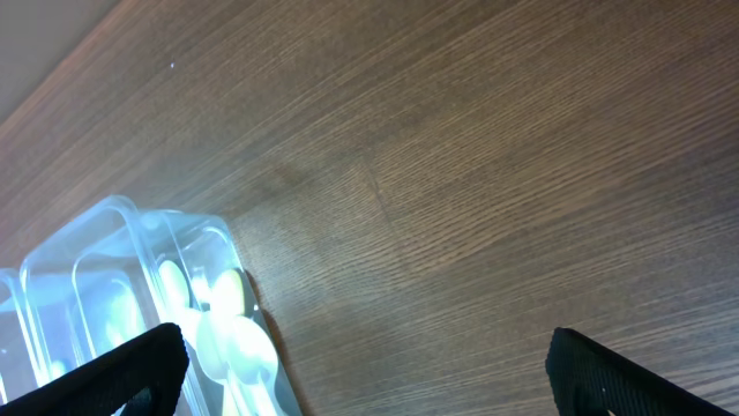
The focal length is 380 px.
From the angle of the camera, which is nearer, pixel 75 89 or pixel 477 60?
pixel 477 60

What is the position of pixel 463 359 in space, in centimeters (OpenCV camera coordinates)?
(6.7, 10.6, 25.8)

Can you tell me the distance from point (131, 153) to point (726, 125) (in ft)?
1.559

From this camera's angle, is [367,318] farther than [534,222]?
Yes

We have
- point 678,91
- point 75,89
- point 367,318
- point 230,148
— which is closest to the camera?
point 678,91

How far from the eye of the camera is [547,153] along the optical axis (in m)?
0.242

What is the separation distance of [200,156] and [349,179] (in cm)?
15.4

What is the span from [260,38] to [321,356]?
273 mm

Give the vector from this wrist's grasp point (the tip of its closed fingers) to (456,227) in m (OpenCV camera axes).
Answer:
(0.063, -0.021, 0.167)

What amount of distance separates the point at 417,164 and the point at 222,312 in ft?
0.680

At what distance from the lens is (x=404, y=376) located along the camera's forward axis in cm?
27.3

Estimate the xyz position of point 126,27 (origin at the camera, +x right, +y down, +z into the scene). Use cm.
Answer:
(-24.9, -18.7, 38.5)

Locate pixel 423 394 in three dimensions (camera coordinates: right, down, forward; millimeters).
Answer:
(41, 135, 268)

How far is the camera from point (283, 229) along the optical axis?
313 millimetres

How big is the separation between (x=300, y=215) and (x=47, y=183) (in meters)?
0.338

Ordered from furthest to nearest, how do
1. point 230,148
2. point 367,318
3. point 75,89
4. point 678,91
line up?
point 75,89, point 230,148, point 367,318, point 678,91

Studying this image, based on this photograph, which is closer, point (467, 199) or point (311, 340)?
point (467, 199)

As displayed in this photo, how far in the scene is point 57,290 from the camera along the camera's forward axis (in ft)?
1.037

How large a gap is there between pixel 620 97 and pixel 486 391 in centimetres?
20.7

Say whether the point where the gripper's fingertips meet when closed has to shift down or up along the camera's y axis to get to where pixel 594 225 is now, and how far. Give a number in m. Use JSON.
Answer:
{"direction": "up", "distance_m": 0.023}

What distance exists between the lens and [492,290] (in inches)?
9.94

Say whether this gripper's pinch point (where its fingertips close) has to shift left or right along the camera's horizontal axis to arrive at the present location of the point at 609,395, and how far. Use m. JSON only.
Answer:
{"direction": "right", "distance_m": 0.048}

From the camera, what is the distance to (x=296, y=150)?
1.018 ft

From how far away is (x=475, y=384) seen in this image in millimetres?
255

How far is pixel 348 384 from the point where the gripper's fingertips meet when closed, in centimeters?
22.0

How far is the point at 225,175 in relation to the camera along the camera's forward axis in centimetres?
33.6

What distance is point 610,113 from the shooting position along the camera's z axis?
22.9cm
